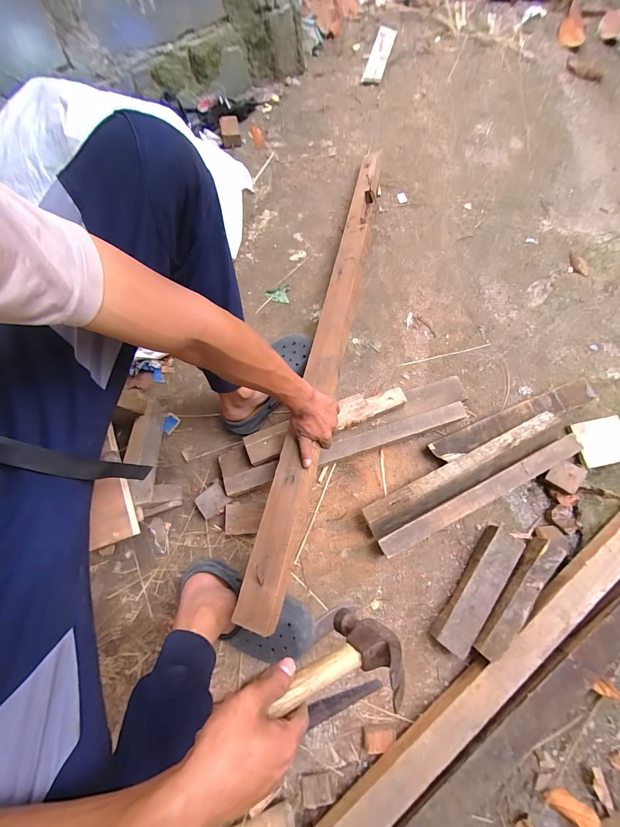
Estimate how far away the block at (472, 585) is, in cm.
65.1
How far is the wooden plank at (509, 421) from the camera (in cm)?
71.5
